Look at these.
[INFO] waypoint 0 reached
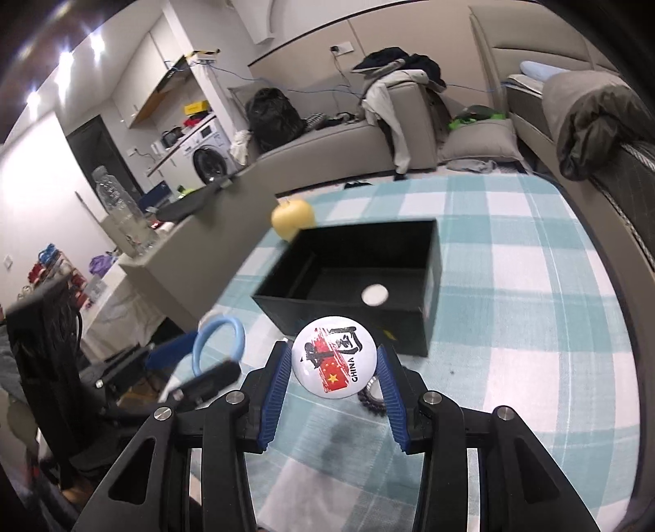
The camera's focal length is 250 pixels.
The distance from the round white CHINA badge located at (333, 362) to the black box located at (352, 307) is 8.6 cm.
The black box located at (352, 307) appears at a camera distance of 19.4 cm.
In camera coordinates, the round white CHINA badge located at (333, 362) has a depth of 11.1 cm.
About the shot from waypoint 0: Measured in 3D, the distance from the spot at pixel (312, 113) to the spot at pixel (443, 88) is 101.1 cm.
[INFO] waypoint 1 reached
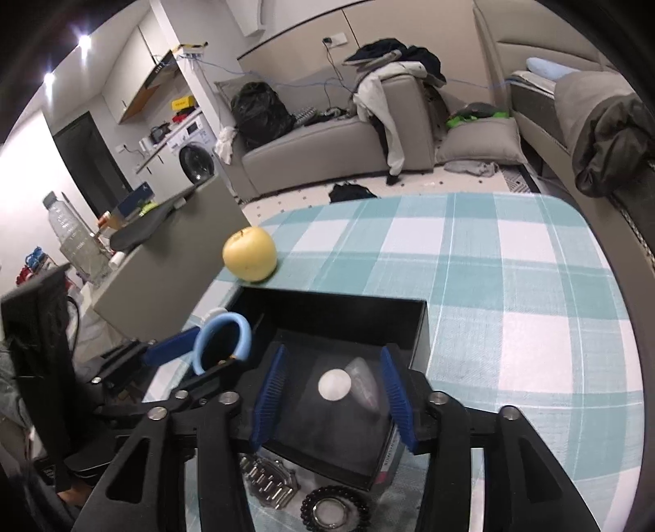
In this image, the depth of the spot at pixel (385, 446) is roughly 10.1 cm.
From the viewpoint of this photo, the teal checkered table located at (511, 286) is 20.5 cm away.
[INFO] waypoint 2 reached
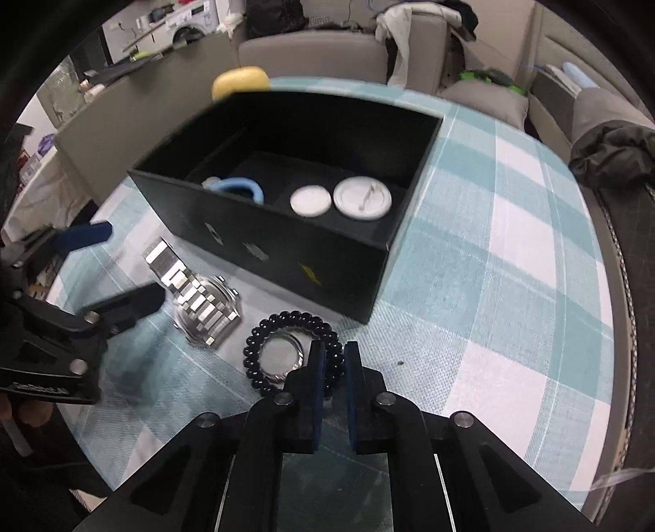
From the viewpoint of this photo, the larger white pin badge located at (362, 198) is 17.4 cm away.
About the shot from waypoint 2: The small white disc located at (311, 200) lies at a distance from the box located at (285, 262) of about 7.8 cm.
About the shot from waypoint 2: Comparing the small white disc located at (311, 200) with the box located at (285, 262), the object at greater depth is the small white disc.
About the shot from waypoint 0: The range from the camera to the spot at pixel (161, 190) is 122.7 cm.
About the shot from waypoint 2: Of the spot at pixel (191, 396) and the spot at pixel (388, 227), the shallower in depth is the spot at pixel (191, 396).
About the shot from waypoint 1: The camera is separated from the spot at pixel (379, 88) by 83.7 cm.
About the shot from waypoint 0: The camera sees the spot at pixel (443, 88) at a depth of 98.3 cm.
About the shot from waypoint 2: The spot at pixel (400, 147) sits 15.2 cm from the camera.
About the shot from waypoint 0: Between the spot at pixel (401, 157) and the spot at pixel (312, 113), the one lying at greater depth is the spot at pixel (312, 113).
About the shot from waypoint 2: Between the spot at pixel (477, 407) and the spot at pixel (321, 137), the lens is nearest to the spot at pixel (477, 407).
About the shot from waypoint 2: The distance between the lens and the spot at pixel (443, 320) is 13.7 cm.
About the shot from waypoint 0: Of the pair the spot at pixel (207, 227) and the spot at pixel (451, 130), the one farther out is the spot at pixel (451, 130).
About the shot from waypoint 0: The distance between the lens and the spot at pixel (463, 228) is 31.2 cm.
